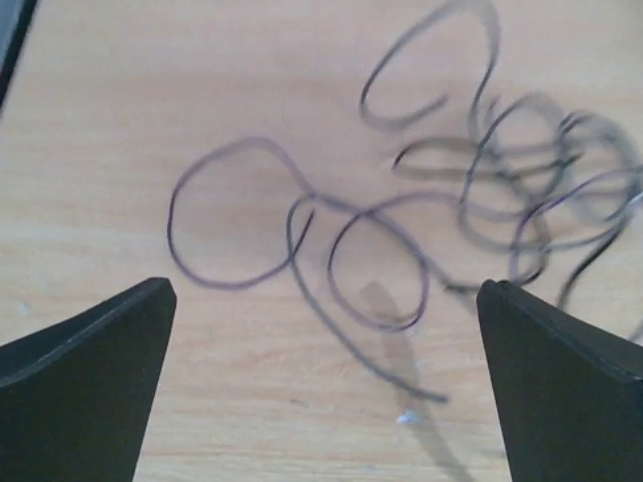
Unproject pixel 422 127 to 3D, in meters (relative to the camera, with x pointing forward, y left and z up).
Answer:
(0.337, -0.065, 0.074)

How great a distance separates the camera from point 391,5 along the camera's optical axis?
373 mm

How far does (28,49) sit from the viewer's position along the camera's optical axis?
0.385m

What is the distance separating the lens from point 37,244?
0.329 meters

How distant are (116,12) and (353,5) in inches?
7.09

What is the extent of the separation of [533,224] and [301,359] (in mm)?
158

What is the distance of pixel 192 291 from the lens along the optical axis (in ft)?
1.020

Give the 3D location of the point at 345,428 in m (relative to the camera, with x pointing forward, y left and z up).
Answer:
(0.279, -0.013, -0.100)

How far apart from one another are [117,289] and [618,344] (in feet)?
0.932

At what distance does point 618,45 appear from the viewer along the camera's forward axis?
34.7 cm

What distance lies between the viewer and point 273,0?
38.2cm

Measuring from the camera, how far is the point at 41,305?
0.315 meters

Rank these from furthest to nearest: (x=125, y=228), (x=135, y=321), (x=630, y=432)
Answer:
(x=125, y=228), (x=135, y=321), (x=630, y=432)

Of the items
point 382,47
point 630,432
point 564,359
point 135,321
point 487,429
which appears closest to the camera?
point 630,432

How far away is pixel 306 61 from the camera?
1.186ft

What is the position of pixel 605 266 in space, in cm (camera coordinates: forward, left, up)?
(29.8, -16.3, -1.5)

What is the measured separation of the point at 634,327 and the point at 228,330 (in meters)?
0.227

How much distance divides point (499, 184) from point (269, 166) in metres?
0.144

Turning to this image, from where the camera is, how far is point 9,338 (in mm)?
310

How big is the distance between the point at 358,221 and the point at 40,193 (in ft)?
0.692

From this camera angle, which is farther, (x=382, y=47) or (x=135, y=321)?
(x=382, y=47)

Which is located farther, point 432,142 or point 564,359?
point 432,142

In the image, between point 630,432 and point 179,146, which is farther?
point 179,146
